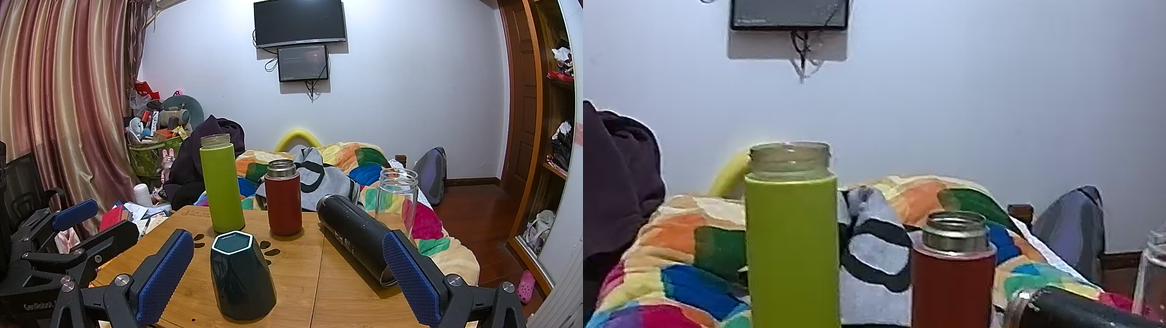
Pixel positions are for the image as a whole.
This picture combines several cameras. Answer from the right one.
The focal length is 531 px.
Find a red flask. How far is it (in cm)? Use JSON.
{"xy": [953, 300], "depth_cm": 37.5}
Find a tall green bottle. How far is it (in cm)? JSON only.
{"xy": [793, 277], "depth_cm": 33.4}
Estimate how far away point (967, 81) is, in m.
1.957
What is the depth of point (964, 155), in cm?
204.6
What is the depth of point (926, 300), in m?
0.380
